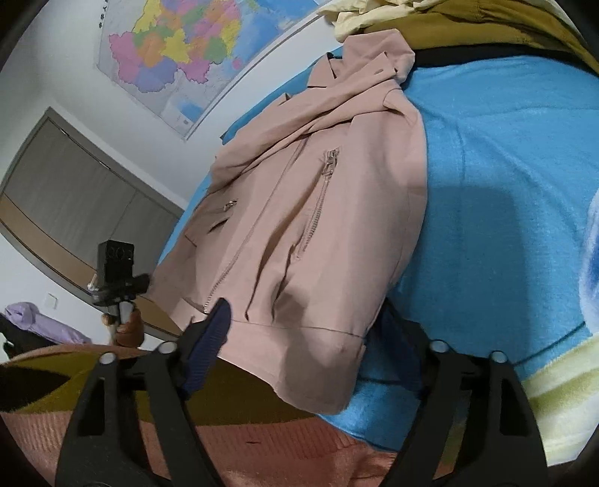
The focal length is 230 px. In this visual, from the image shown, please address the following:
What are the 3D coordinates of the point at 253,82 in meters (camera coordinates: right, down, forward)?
(-0.123, -0.430, 0.497)

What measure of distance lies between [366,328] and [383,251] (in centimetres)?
4.0

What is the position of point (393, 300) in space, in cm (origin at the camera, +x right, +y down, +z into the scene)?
(5.1, 3.1, 11.5)

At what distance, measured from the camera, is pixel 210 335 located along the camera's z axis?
0.278ft

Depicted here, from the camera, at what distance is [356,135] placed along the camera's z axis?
175mm

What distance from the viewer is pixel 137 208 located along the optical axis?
4.162 feet

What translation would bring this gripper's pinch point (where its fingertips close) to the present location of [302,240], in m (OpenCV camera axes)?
(0.001, -0.039, 0.038)

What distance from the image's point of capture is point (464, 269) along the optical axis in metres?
0.095

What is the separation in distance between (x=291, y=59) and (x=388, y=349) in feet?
1.882

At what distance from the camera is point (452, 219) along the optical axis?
0.362ft

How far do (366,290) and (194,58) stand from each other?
70.8cm

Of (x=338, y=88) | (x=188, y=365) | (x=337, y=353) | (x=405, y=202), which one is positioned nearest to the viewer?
(x=188, y=365)

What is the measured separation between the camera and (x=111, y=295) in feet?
0.601

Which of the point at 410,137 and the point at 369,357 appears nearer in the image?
the point at 369,357

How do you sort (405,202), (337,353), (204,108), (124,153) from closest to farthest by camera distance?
(337,353), (405,202), (204,108), (124,153)

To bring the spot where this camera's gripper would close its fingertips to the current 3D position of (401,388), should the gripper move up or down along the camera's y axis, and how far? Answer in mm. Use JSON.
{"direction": "down", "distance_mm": 34}

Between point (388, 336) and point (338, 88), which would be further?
point (338, 88)

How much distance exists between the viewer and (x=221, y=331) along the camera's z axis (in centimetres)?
9.3

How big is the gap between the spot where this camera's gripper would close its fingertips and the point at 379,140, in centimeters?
13.8

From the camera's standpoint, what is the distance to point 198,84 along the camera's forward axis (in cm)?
52.9

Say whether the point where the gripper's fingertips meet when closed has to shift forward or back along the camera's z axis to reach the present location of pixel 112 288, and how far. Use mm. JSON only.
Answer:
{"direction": "forward", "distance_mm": 57}

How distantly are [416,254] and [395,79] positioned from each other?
20.6 centimetres

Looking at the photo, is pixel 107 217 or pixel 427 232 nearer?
pixel 427 232

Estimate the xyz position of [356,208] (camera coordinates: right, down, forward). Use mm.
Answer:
(32, -20, 127)

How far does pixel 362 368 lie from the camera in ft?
0.350

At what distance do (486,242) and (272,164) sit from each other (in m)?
0.254

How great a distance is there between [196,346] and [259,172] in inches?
10.28
